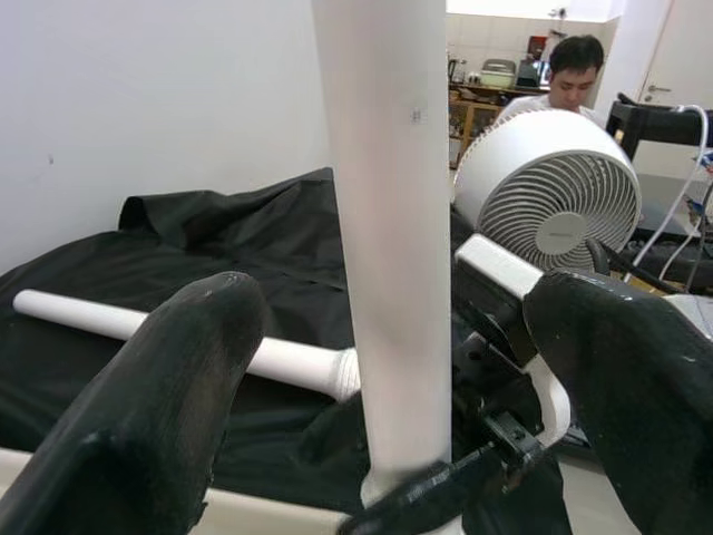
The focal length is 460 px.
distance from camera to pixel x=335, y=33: 117 mm
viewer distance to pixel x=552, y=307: 93 mm
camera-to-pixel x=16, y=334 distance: 451 mm
